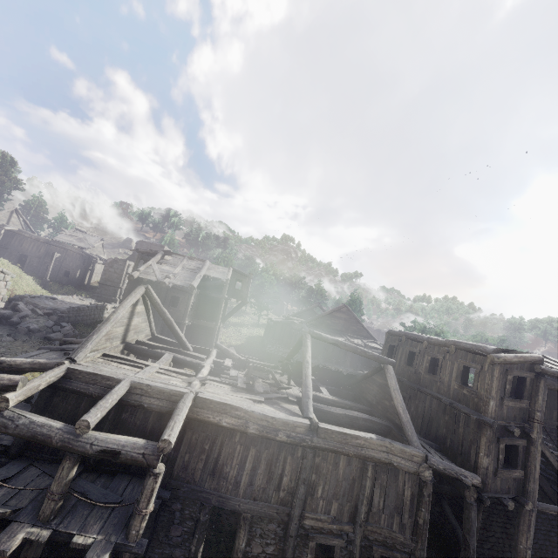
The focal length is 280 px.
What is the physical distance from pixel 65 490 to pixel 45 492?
1.35 m

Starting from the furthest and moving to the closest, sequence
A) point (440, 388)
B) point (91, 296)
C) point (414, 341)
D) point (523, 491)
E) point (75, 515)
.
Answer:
point (91, 296) > point (414, 341) > point (440, 388) > point (523, 491) > point (75, 515)

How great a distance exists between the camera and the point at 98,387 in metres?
9.78

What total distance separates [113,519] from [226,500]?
11.6ft

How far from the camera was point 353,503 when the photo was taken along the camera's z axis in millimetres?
10281

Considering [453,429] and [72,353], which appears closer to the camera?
[72,353]

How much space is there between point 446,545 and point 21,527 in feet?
59.6

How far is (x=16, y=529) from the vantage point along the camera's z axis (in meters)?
6.90

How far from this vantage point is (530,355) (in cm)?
1230

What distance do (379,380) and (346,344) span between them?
9.02 feet

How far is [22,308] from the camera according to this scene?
22.2 m

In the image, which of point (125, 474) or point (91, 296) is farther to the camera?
point (91, 296)

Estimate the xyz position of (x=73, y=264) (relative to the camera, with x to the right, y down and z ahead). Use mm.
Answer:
(-31323, -2195, 42562)

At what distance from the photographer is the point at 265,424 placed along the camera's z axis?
10.3 metres

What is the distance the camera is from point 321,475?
33.6 ft

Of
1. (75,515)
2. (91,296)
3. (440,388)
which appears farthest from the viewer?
(91,296)

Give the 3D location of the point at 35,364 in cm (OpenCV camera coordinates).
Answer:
(-873, 304, 999)

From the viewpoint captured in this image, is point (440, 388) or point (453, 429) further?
point (440, 388)

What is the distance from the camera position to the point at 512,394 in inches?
560

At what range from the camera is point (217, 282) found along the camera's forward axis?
26.3m

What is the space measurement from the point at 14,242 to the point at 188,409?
48436mm

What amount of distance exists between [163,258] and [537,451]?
2952cm

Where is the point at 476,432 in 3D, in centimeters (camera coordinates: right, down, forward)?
(846, 659, 1195)
